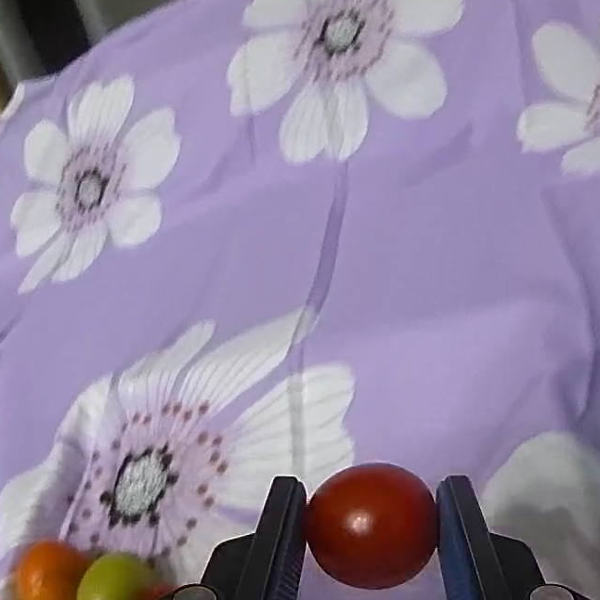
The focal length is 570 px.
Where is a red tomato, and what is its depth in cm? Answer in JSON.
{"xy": [371, 531], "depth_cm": 10.9}
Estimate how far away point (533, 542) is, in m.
0.195
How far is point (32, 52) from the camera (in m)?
0.871
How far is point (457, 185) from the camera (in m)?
0.458
